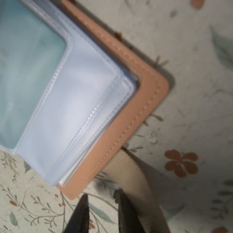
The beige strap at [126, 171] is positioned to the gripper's right.
